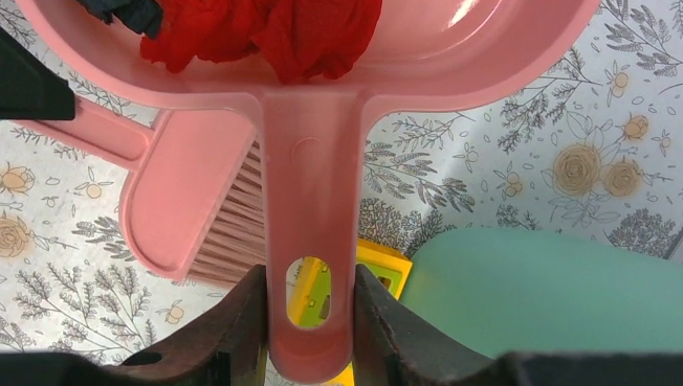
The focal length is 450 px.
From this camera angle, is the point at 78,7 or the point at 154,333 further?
the point at 154,333

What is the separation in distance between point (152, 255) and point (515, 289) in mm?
190

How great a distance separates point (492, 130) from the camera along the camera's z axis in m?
0.336

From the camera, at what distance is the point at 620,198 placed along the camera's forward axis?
36.5 cm

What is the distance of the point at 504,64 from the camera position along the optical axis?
11.8 cm

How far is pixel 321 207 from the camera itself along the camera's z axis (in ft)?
0.379

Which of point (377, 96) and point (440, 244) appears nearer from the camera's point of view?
point (377, 96)

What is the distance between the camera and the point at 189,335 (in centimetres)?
8.5

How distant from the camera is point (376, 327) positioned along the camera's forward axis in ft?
0.300

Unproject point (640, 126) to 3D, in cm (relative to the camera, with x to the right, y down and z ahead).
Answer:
(22.6, -5.0, 35.9)

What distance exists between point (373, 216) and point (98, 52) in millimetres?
240

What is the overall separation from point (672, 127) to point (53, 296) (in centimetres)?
46.9

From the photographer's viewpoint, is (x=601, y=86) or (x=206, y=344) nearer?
(x=206, y=344)

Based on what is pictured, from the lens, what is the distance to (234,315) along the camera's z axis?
0.095 m

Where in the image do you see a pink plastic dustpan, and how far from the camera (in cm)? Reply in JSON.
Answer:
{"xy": [308, 163], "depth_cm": 11.2}

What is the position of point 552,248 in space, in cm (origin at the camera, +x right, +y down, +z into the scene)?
(12.7, 3.4, 28.0)

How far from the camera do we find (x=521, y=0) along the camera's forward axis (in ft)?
0.420

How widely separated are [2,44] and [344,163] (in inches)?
5.67
